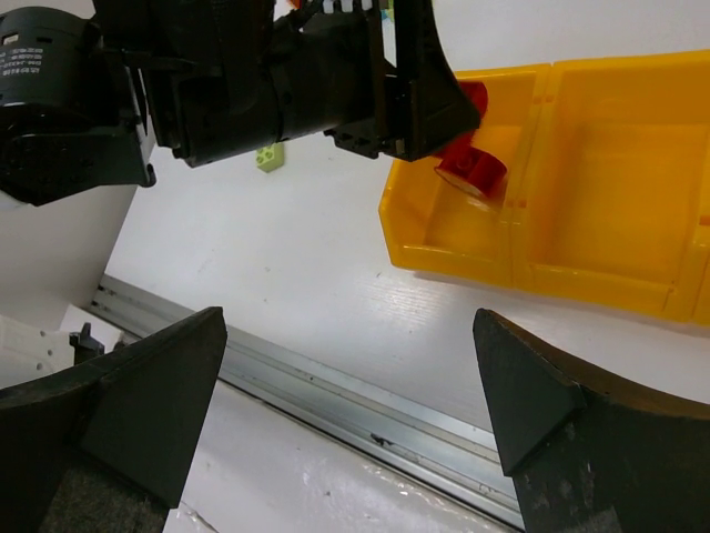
Is the spot at (277,229) nearer to the camera than the spot at (114,431), or the other way round? the spot at (114,431)
Taking depth into account, what's the distance between the spot at (108,413) and the spot at (277,198) in inches? 20.3 inches
Which sits in front relative to the camera, the spot at (369,411) or the spot at (538,450)? the spot at (538,450)
Could you work out the distance between the spot at (285,205) and the spot at (114,431) in inches? 19.6 inches
Need depth of the spot at (108,413) from the camera. I need it in inches. 3.3 inches
Guess how far the spot at (277,198) is from the lens. I need it in inches. 22.9 inches
